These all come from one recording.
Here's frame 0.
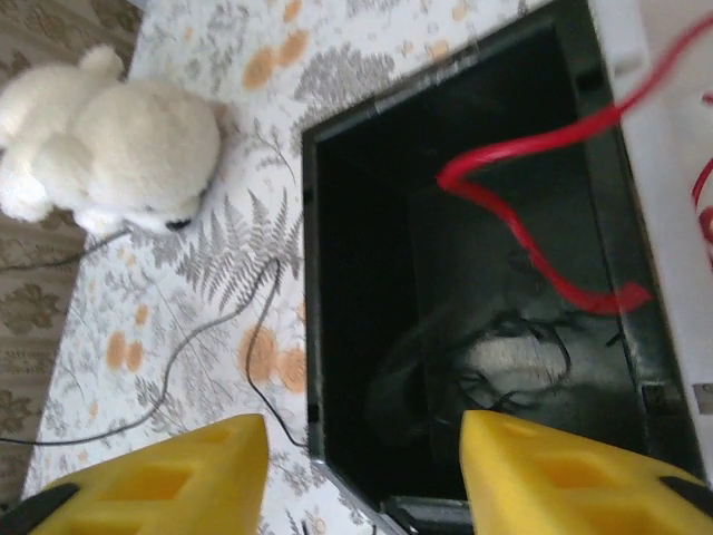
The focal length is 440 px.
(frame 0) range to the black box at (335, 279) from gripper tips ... 0.096 m
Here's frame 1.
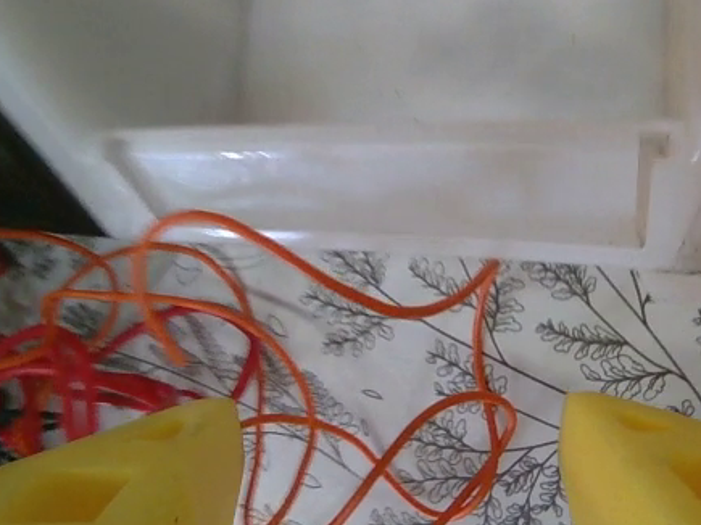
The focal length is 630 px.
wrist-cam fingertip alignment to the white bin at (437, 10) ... right 0.010 m, then up 0.047 m
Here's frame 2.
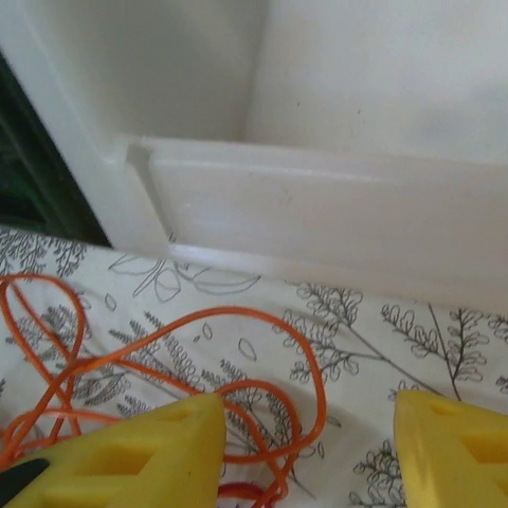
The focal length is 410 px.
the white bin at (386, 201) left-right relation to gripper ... right
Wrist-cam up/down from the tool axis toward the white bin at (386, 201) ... up
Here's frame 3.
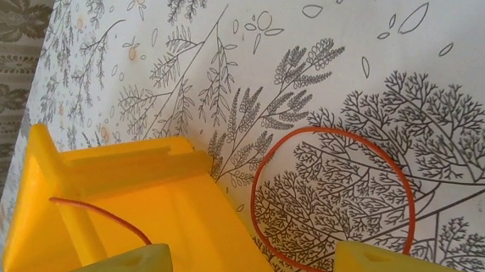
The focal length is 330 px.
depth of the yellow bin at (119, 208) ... 0.130 m
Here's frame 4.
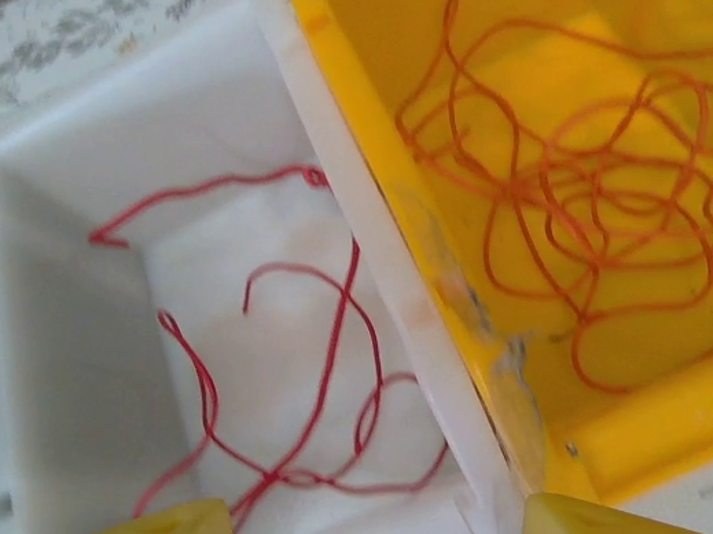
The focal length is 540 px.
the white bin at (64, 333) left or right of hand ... left
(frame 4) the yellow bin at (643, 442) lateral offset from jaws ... right 0.066 m
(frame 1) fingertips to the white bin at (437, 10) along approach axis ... 0.079 m
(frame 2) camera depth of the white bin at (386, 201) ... 0.064 m
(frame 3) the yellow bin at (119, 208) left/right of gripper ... left
